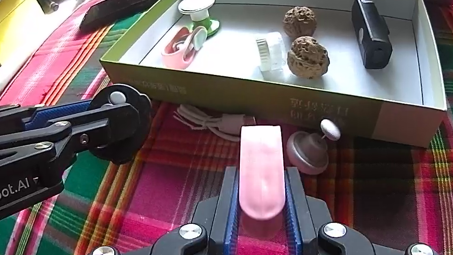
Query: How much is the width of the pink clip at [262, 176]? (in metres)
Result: 0.017 meters.
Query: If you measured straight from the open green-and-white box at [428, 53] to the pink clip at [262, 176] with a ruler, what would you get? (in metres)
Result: 0.150 meters.
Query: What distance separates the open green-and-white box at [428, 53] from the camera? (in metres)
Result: 0.174 meters.
